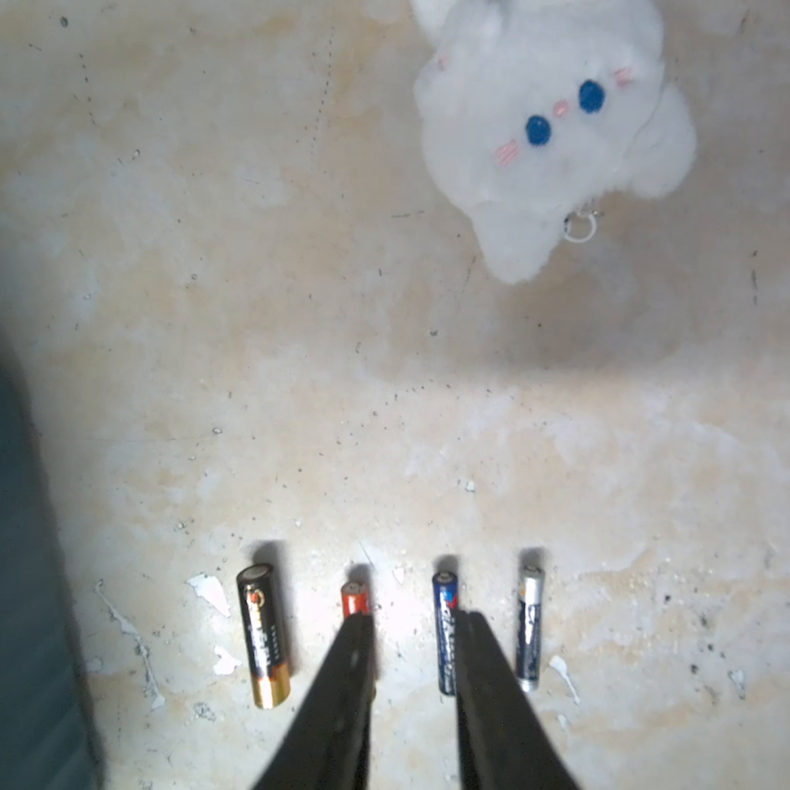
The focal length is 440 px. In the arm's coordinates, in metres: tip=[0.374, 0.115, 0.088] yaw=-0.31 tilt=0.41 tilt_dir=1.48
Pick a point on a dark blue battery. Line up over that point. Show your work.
Dark blue battery: at (444, 580)
Where the gripper would land: (423, 517)
Offset right in the image: about 0.009 m
Offset up in the image: about -0.020 m
Image right, in the arm's axes = (cos(yaw), sin(yaw)) = (cos(-0.31), sin(-0.31)) = (0.952, -0.305)
Image up, in the arm's axes = (-sin(yaw), cos(yaw)) = (0.305, 0.952)
Move = offset right * image right + offset up * image up = 0.009 * (0.952, -0.305) + (-0.020) * (0.305, 0.952) = (0.002, -0.022) m
New position = tip + move = (0.374, 0.115) + (0.002, -0.022) = (0.376, 0.093) m
Length of the move = sqrt(0.002^2 + (-0.022)^2) = 0.022 m
Lined up before moving (within 0.02 m)? 0.022 >= 0.02, so no
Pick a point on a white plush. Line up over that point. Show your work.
White plush: at (519, 53)
Where the gripper would land: (423, 517)
Offset right in the image: about 0.024 m
Offset up in the image: about 0.131 m
Image right, in the arm's axes = (cos(yaw), sin(yaw)) = (cos(-0.31), sin(-0.31)) = (0.952, -0.305)
Image up, in the arm's axes = (-sin(yaw), cos(yaw)) = (0.305, 0.952)
Move = offset right * image right + offset up * image up = 0.024 * (0.952, -0.305) + 0.131 * (0.305, 0.952) = (0.063, 0.117) m
New position = tip + move = (0.374, 0.115) + (0.063, 0.117) = (0.437, 0.232) m
Length of the move = sqrt(0.063^2 + 0.117^2) = 0.133 m
Lined up before moving (within 0.02 m)? 0.133 >= 0.02, so no
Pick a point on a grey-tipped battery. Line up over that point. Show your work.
Grey-tipped battery: at (532, 574)
Where the gripper would land: (423, 517)
Offset right in the image: about 0.041 m
Offset up in the image: about -0.016 m
Image right, in the arm's axes = (cos(yaw), sin(yaw)) = (cos(-0.31), sin(-0.31)) = (0.952, -0.305)
Image up, in the arm's axes = (-sin(yaw), cos(yaw)) = (0.305, 0.952)
Move = offset right * image right + offset up * image up = 0.041 * (0.952, -0.305) + (-0.016) * (0.305, 0.952) = (0.034, -0.028) m
New position = tip + move = (0.374, 0.115) + (0.034, -0.028) = (0.408, 0.087) m
Length of the move = sqrt(0.034^2 + (-0.028)^2) = 0.044 m
Lined up before moving (within 0.02 m)? 0.044 >= 0.02, so no
